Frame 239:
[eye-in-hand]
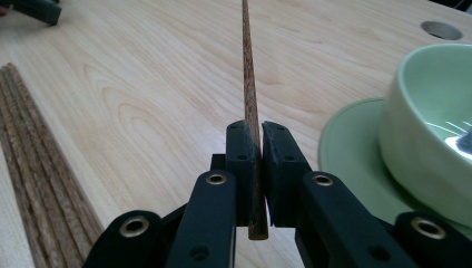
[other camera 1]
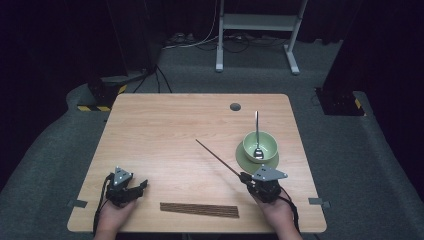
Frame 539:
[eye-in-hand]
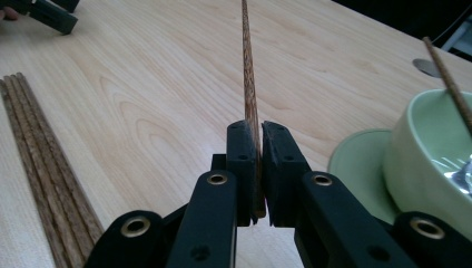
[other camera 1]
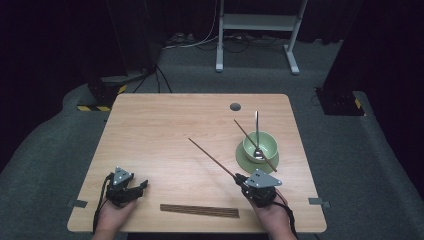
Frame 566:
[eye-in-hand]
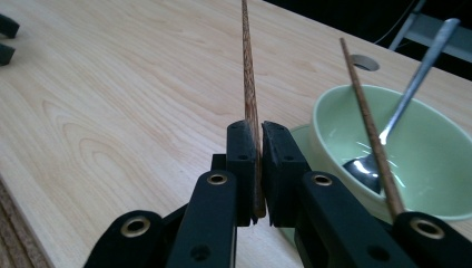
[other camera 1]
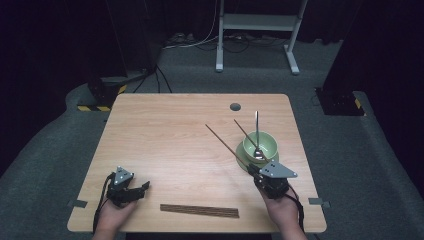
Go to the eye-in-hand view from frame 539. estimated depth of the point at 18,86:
22cm
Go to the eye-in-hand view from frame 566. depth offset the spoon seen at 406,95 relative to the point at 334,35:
-24cm
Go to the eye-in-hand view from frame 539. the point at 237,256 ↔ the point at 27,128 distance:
19cm
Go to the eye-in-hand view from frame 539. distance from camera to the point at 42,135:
19cm
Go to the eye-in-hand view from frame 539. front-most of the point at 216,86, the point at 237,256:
the point at 237,256
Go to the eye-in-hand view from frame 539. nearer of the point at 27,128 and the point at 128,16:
the point at 27,128
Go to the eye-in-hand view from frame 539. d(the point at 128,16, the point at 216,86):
19cm
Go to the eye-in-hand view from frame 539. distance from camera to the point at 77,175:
18cm
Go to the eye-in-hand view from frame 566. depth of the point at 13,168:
20cm
